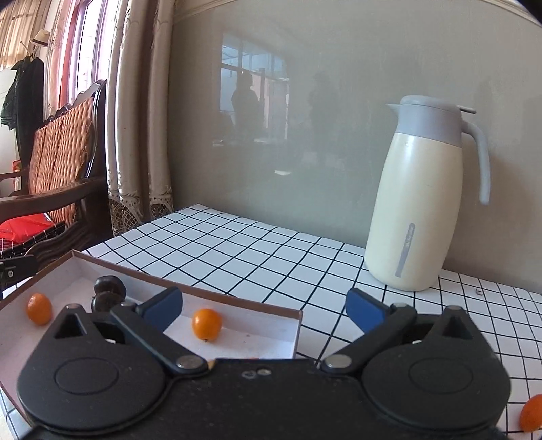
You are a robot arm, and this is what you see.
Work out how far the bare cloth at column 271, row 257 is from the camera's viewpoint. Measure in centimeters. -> Around 41.4 cm.
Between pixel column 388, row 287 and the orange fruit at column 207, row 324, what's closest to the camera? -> It looks like the orange fruit at column 207, row 324 is nearer.
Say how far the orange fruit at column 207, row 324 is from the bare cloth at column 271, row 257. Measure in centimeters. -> I get 19.9 cm.
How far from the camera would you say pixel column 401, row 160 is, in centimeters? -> Estimated at 29.1 cm.
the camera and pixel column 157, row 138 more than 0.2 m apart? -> yep
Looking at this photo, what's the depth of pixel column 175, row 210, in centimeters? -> Its depth is about 71.5 cm.
